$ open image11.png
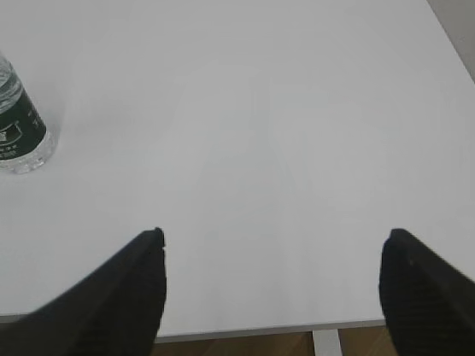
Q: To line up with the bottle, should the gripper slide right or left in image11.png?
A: left
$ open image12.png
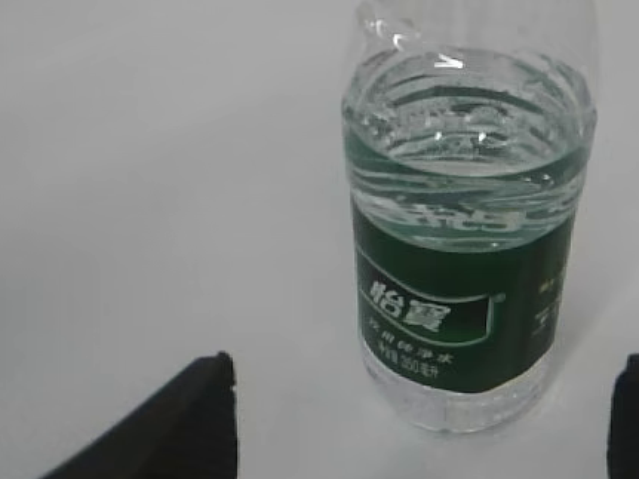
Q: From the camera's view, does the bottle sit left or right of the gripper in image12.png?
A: right
